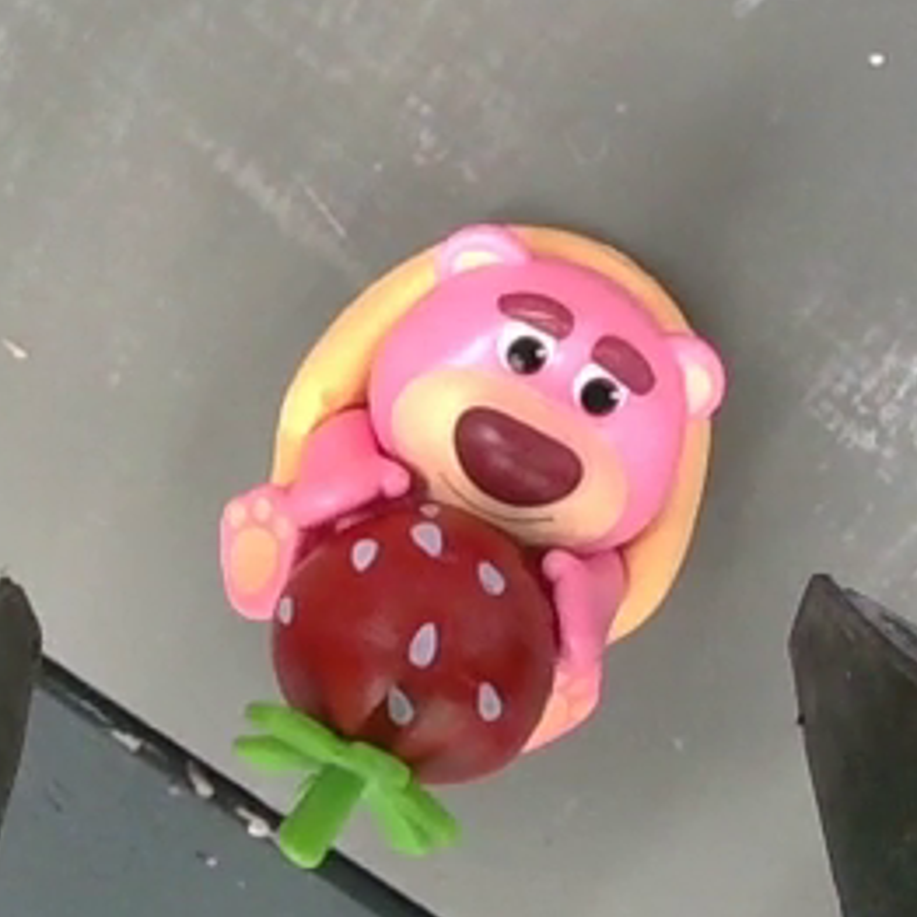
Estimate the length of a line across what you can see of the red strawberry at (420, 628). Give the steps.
Real size ≈ 3.2 cm
Edges: (369, 805), (454, 512)
Size in the image = √((454 − 369)² + (805 − 512)²) = 305 px
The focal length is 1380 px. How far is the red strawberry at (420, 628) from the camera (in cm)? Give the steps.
Distance = focal length × real size ÷ size in the image = 1380 × 3.2 ÷ 305 = 14.5 cm
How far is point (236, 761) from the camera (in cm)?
19.8
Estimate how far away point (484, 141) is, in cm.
17.9
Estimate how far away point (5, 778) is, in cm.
14.0
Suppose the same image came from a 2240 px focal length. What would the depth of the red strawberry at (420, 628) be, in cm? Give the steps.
Distance = focal length × real size ÷ size in the image = 2240 × 3.2 ÷ 305 = 23.5 cm
